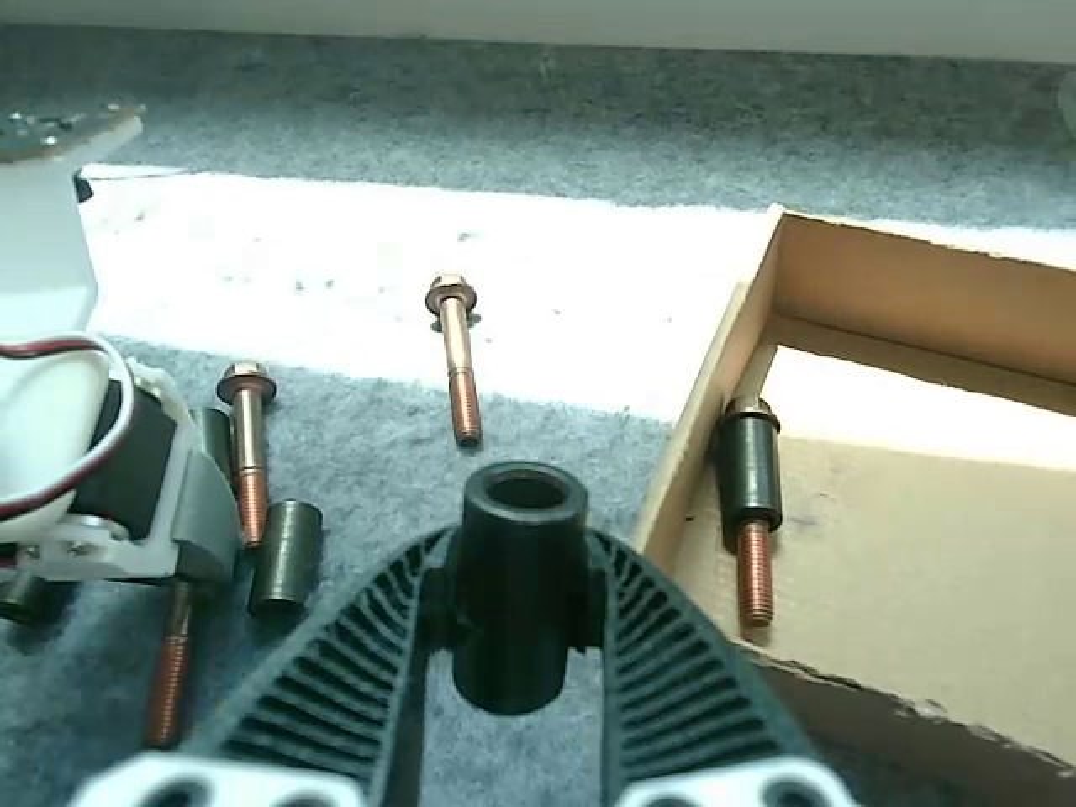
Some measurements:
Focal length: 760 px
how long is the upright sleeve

3.8 centimetres

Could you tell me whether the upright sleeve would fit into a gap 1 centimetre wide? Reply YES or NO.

NO

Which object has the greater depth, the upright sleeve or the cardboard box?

the cardboard box

